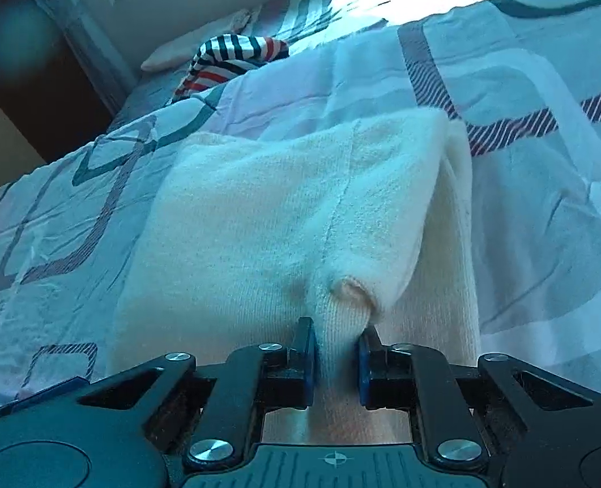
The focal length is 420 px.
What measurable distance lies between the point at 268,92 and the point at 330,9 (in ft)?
3.573

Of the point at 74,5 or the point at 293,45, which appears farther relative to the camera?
the point at 74,5

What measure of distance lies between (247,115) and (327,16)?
1.065 meters

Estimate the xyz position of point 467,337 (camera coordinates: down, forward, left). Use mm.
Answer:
(34, 140, -59)

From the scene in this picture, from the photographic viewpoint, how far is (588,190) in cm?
18.3

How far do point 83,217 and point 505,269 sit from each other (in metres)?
0.428

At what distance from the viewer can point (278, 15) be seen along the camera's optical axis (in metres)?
1.486

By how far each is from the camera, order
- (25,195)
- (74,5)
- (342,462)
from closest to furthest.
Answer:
(342,462) → (25,195) → (74,5)

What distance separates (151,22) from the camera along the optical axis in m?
1.829

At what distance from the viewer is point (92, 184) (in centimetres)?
47.6

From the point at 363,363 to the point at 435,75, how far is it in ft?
0.900

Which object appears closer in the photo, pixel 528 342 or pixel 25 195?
pixel 528 342

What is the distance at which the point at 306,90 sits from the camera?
0.375 meters

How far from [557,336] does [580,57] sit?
0.223 m

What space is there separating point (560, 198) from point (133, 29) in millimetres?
2218

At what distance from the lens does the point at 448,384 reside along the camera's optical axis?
0.248 feet

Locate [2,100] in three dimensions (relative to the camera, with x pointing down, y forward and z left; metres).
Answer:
(-0.918, 2.185, 2.019)

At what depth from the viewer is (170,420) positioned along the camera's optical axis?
73 millimetres

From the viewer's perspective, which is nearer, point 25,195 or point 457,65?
point 457,65

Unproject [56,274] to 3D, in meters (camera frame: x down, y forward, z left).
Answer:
(0.033, 0.385, 0.253)

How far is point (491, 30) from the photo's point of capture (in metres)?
0.311

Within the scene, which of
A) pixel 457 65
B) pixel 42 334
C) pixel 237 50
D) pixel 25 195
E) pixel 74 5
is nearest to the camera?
pixel 457 65

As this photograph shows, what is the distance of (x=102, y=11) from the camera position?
5.772ft
